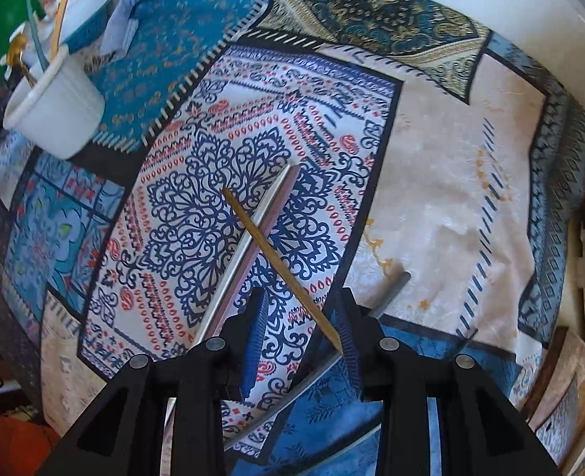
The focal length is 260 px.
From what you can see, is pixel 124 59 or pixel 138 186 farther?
pixel 124 59

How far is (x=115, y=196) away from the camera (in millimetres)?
171

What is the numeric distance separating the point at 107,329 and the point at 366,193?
22.0cm

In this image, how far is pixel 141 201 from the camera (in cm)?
17.0

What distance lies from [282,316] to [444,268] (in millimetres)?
117

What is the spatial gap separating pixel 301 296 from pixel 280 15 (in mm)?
296

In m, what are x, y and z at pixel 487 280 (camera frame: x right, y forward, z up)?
(0.149, 0.152, -0.033)

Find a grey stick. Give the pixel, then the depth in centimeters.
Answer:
[389,291], 15.5 centimeters

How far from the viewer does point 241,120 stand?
17.7cm

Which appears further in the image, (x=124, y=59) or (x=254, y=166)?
(x=124, y=59)

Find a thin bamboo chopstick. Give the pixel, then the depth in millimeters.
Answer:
[281, 266], 157 millimeters

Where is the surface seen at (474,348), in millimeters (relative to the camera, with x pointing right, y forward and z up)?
(138, 144, -85)

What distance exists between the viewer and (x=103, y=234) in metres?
0.165

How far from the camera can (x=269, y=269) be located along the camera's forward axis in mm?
160

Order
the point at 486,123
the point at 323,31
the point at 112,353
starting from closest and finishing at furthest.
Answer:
the point at 112,353 → the point at 486,123 → the point at 323,31

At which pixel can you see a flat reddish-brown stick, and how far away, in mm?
(252, 253), 160 mm

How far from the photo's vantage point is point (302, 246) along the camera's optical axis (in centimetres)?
15.9

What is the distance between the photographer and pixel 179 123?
0.593 feet

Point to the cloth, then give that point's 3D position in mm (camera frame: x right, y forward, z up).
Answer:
(451, 208), at (119, 164, 22)

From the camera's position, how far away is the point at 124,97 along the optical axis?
0.192 meters

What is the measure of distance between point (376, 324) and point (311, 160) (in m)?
0.123
